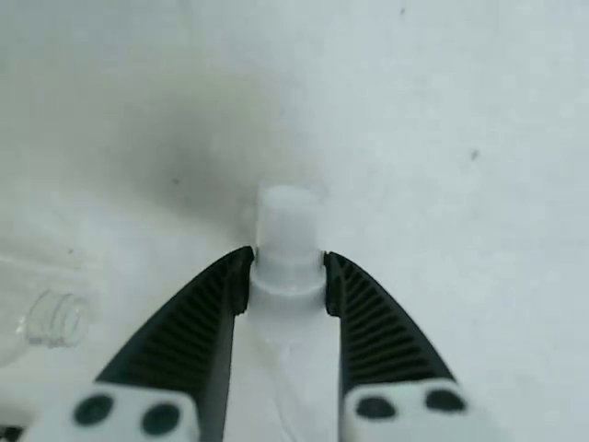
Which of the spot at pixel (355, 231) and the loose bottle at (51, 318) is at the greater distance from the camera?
the loose bottle at (51, 318)
